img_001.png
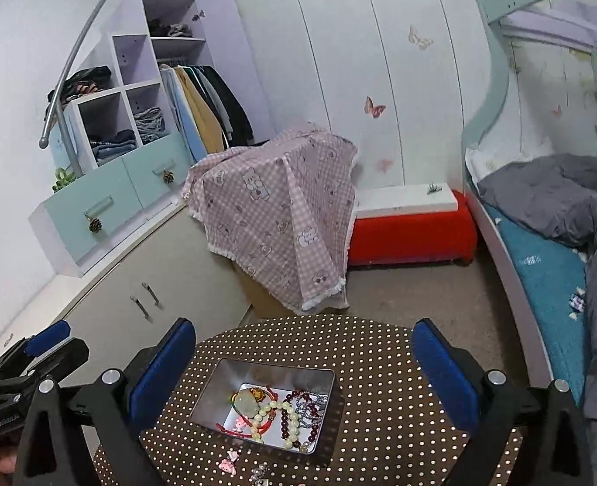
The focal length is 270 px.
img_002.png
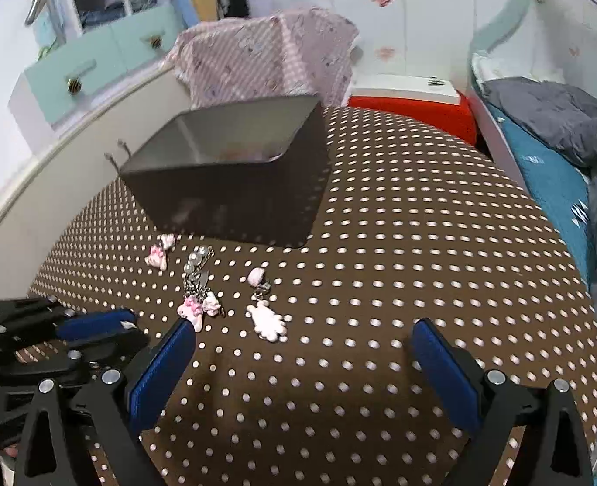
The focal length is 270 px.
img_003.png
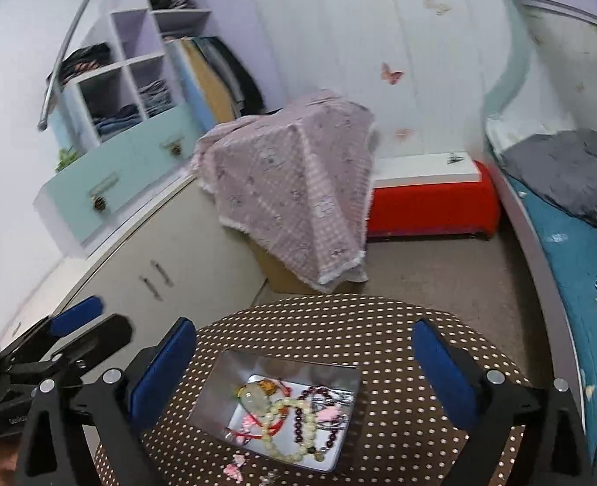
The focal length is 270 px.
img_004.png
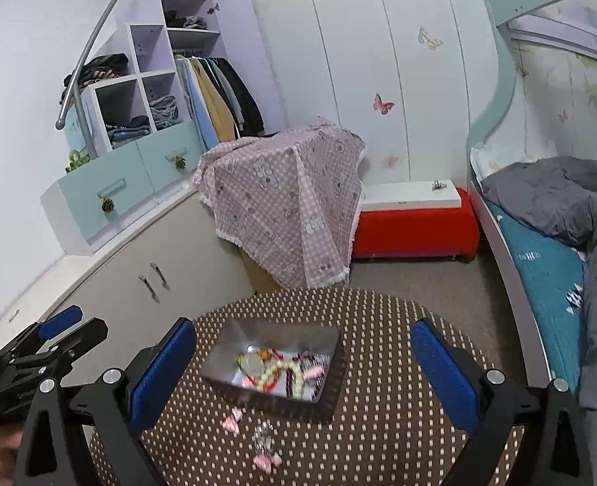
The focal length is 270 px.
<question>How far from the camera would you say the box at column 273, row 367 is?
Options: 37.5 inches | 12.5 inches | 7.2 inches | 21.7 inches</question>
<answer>12.5 inches</answer>
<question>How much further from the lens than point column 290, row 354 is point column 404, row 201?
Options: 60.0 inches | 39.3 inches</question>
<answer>39.3 inches</answer>
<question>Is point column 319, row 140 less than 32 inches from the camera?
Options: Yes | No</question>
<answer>No</answer>
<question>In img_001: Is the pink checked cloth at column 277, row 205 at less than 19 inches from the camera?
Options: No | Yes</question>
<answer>No</answer>
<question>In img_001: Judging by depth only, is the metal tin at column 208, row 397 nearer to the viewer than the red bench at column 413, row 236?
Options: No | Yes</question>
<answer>Yes</answer>
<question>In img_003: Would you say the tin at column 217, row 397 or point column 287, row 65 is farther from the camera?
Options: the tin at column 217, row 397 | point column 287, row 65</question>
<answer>point column 287, row 65</answer>
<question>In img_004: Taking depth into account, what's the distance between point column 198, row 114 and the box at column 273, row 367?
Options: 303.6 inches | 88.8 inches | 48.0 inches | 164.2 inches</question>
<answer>48.0 inches</answer>
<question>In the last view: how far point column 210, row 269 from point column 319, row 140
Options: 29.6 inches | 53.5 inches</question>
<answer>29.6 inches</answer>
